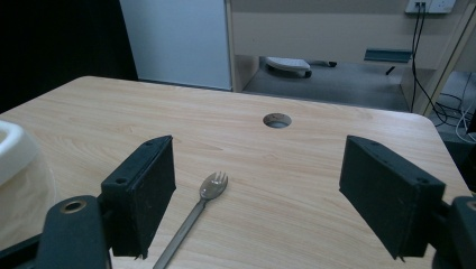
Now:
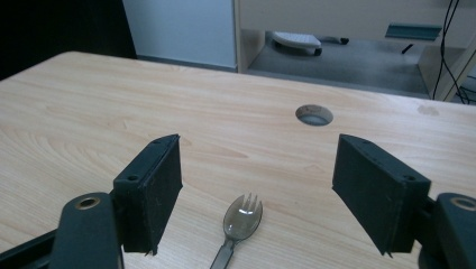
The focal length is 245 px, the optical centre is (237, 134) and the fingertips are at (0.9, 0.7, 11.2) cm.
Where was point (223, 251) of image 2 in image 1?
[197, 207]
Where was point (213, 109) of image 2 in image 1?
[200, 117]
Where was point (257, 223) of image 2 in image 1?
[223, 189]
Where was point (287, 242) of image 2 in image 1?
[243, 201]
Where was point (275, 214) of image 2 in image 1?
[237, 185]
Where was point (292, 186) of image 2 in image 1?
[252, 168]
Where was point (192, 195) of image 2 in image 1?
[179, 175]
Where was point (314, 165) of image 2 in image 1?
[271, 154]
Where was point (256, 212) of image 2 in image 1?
[223, 182]
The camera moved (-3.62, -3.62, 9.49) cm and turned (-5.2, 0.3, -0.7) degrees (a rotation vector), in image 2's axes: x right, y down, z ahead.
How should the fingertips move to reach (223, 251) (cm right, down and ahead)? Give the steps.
Same point in image 1: (197, 207)
Lens distortion: small
With the camera's turn undone = (197, 207) rotated by (5.2, -0.3, 0.7) degrees = (196, 183)
Parallax in y = 183 - 251 = -68 px
Pixels from centre = 183 - 134 = 49 px
Depth = (focal length * move down - pixels from centre * move ahead) / parallax = (245 * (-3.62) - 49 * 9.49) / (-68) = (-886.9 - 465.01) / (-68) = -1351.91 / (-68) = 19.9 cm
Right of the camera = (x - centre x) * depth / focal length = (223 - 237) * 19.9 / 245 = -1.1 cm
Down from the camera = (y - centre y) * depth / focal length = (251 - 134) * 19.9 / 245 = 9.5 cm
Offset = (right, down, depth) - fingertips = (-1.1, 9.5, 19.9) - (0.9, 0.7, 11.2) = (-2.0, 8.8, 8.7) cm
Between the fingers? no
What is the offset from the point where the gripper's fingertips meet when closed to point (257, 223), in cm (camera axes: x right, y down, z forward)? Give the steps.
Same point in image 1: (223, 189)
Lens distortion: small
With the camera's turn undone = (223, 189) rotated by (5.2, -0.3, 0.7) degrees = (221, 166)
Parallax in y = 166 - 223 = -57 px
Pixels from centre = 166 - 134 = 32 px
Depth = (focal length * move down - pixels from centre * move ahead) / parallax = (245 * (-3.62) - 32 * 9.49) / (-57) = (-886.9 - 303.68) / (-57) = -1190.58 / (-57) = 20.9 cm
Right of the camera = (x - centre x) * depth / focal length = (257 - 237) * 20.9 / 245 = 1.7 cm
Down from the camera = (y - centre y) * depth / focal length = (223 - 134) * 20.9 / 245 = 7.6 cm
Offset = (right, down, depth) - fingertips = (1.7, 7.6, 20.9) - (0.9, 0.7, 11.2) = (0.8, 6.9, 9.7) cm
Between the fingers? no
